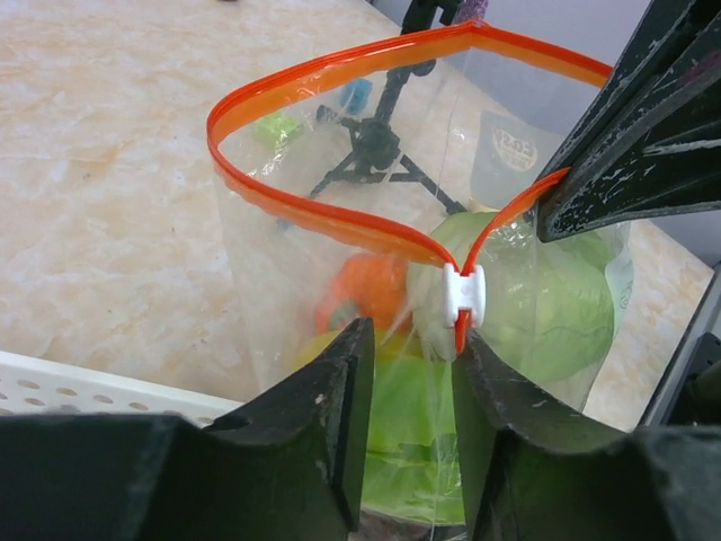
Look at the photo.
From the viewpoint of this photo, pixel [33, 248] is 14 inches away.
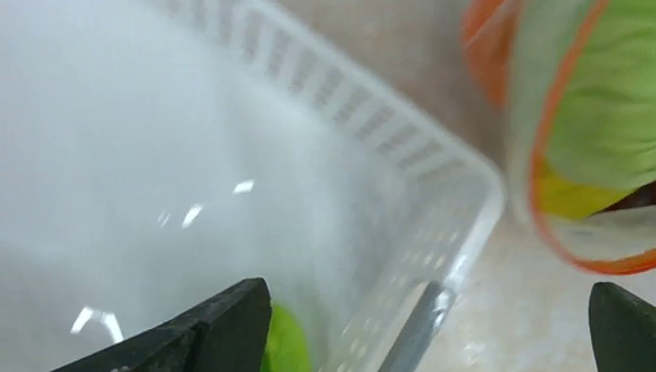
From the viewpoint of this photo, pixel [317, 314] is 13 inches away.
